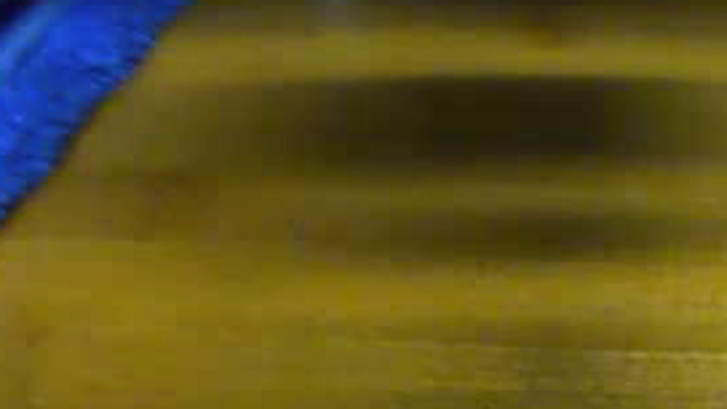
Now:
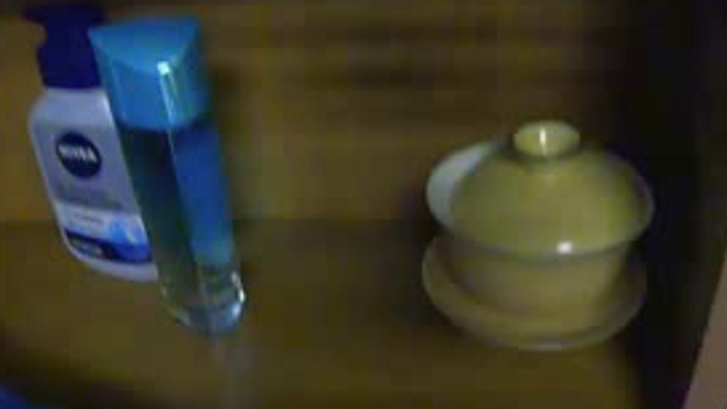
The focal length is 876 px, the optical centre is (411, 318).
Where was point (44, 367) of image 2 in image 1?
out of view
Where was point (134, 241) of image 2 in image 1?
out of view
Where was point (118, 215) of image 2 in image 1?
out of view
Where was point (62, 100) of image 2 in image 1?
out of view
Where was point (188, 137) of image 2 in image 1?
out of view
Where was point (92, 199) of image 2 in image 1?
out of view
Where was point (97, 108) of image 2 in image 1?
out of view
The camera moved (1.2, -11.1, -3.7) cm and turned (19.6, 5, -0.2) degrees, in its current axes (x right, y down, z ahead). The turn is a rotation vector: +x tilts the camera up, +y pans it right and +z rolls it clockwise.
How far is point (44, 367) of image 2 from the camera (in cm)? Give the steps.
Same point in image 1: out of view, so can't triangulate
Estimated depth ≈ 31.9 cm
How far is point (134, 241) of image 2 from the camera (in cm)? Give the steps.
Same point in image 1: out of view, so can't triangulate
Estimated depth ≈ 34.3 cm
